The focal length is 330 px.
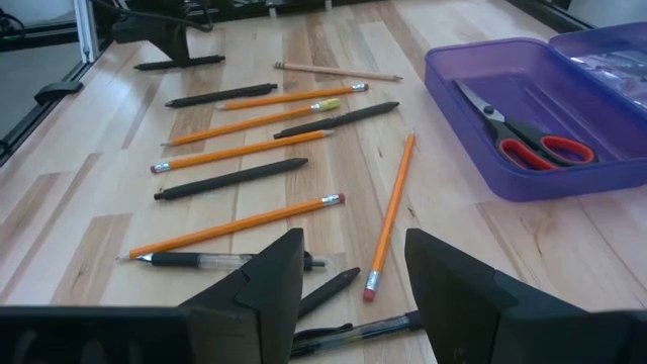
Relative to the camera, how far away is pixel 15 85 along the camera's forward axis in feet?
1.66

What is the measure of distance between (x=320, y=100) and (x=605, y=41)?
347mm

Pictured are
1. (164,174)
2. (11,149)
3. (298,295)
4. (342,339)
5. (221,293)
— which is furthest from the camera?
(11,149)

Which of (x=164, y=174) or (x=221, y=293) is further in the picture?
(x=164, y=174)

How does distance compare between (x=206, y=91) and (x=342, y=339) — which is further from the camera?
(x=206, y=91)

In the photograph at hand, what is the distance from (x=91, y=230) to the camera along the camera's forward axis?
11.02 inches

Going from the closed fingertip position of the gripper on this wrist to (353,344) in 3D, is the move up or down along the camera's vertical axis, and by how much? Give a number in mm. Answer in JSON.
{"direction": "down", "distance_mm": 78}

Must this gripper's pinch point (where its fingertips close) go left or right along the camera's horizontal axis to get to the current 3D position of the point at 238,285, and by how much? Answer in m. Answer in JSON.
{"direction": "left", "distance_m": 0.028}

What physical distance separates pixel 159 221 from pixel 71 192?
113 millimetres

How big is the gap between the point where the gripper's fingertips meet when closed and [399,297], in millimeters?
126

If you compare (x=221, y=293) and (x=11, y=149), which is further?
(x=11, y=149)

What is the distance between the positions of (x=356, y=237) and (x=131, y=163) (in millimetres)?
251

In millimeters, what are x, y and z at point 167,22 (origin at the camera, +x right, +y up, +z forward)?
(-197, 202, 407)

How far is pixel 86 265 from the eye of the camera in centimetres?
25.4

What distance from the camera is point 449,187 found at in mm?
280

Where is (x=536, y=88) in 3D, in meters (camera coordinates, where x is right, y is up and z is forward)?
(0.242, 0.110, 0.374)

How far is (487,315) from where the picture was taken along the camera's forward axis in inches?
2.45

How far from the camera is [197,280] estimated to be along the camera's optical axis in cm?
23.7

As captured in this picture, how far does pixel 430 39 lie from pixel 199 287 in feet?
1.51

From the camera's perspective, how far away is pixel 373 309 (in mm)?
212

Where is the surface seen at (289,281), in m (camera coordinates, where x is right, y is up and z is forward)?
(-0.009, -0.024, 0.079)

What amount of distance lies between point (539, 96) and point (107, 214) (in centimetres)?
45.6

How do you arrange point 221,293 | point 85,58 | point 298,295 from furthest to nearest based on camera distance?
point 85,58 → point 298,295 → point 221,293

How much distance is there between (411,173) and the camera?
29.6 centimetres

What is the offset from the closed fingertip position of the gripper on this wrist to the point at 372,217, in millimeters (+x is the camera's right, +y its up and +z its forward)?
(28, -8, 155)

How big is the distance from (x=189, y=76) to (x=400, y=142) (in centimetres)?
32.7

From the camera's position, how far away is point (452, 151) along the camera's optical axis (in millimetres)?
312
